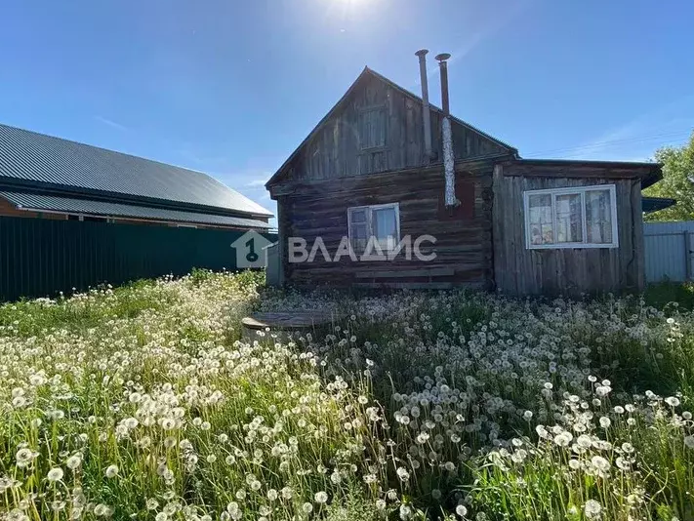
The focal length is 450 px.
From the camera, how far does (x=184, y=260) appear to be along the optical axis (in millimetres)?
16443

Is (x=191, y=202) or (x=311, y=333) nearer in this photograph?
(x=311, y=333)

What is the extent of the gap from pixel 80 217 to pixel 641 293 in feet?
56.8

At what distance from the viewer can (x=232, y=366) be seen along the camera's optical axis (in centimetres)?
355

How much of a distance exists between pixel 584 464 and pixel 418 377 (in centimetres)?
181

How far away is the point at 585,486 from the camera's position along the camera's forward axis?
1.98 m

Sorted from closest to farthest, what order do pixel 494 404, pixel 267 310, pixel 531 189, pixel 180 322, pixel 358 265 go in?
pixel 494 404
pixel 180 322
pixel 267 310
pixel 531 189
pixel 358 265

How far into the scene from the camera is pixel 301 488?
2.10 metres

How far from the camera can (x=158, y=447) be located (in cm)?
233

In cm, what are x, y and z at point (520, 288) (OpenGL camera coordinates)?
(367, -58, -978)

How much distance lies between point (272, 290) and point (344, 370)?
8274mm

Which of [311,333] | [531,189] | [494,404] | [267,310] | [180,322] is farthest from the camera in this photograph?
[531,189]

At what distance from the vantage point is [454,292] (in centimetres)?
959

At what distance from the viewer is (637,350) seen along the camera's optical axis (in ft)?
13.8

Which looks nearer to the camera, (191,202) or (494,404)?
(494,404)

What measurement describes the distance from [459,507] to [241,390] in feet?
5.92

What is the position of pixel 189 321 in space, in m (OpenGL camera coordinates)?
(-2.35, -0.90, -6.63)

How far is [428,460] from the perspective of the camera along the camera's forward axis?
2.61 m

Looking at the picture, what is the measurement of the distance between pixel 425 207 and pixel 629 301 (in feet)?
15.0

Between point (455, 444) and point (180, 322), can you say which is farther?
point (180, 322)

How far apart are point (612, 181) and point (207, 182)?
1045 inches

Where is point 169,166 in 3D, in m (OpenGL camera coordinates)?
(-11.88, 6.29, -29.42)

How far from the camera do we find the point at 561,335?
496 cm
